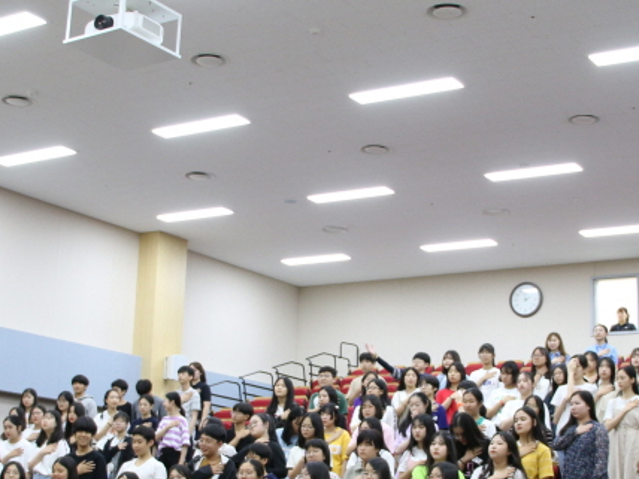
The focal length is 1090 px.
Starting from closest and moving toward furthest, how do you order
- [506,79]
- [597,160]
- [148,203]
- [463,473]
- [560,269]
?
[463,473] → [506,79] → [597,160] → [148,203] → [560,269]

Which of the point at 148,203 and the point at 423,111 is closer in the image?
the point at 423,111

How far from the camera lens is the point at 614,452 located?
29.2 feet

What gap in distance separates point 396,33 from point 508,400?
3389mm

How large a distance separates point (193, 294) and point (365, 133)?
261 inches

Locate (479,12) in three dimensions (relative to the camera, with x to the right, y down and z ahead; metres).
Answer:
(1.35, -1.90, 9.21)

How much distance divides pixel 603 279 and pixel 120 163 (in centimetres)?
842

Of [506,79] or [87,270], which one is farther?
[87,270]

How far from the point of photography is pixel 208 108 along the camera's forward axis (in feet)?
38.2

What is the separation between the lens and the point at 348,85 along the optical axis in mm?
10891

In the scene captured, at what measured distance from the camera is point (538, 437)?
7384 millimetres

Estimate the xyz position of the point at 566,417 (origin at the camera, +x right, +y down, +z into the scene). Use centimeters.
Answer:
(208, 149, 905)

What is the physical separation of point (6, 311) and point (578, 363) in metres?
8.15

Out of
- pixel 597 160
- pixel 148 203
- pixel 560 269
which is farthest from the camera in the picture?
pixel 560 269

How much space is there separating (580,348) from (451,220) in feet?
12.0

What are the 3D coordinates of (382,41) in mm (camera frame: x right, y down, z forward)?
(573, -1776, 9853)

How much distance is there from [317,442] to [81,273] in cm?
863

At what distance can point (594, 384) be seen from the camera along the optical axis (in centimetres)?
987

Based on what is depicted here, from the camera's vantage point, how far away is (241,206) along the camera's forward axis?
15.2m

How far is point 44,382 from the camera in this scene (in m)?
14.8

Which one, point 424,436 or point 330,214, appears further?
point 330,214

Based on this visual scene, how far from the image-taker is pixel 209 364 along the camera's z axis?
59.0 feet

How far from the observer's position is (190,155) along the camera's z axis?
13158mm
